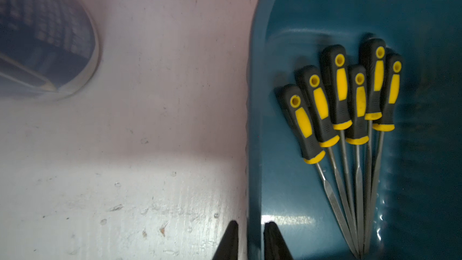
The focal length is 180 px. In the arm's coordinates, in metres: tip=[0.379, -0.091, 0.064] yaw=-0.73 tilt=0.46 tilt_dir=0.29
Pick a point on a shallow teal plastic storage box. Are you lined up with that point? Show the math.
Shallow teal plastic storage box: pixel (436, 12)
Going straight down, the gripper lands at: (250, 232)
Gap right in the image ~ 0.126 m
Gap up in the image ~ 0.120 m
Image right, in the arm's axes = (cos(yaw), sin(yaw)) = (cos(-0.73), sin(-0.73)) = (0.745, -0.667)
Image up, in the arm's axes = (-sin(yaw), cos(yaw)) = (0.667, 0.745)
Move = gap right * image right + gap up * image up = 0.126 * (0.745, -0.667) + 0.120 * (0.667, 0.745) = (0.174, 0.005) m
Goal = tip + move = (0.379, -0.091) + (0.174, 0.005) = (0.553, -0.086) m
Length of the move = sqrt(0.174**2 + 0.005**2) = 0.174 m
Lined up (within 0.02 m)? 0.174 >= 0.02, so no
